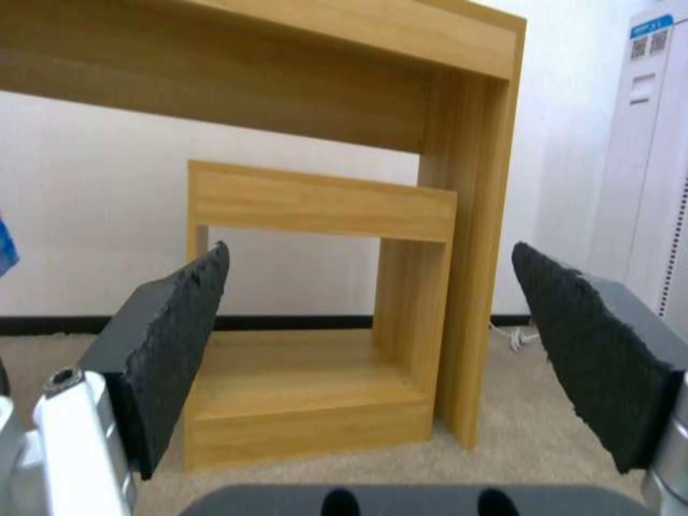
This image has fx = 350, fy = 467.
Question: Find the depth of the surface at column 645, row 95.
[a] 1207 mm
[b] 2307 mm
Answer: [a]

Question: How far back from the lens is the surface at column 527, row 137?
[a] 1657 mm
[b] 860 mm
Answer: [a]

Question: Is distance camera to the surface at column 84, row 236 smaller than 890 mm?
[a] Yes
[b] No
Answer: [b]

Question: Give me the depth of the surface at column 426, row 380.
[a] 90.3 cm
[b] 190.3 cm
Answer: [a]

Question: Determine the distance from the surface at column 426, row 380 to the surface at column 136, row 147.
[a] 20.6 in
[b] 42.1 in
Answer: [b]

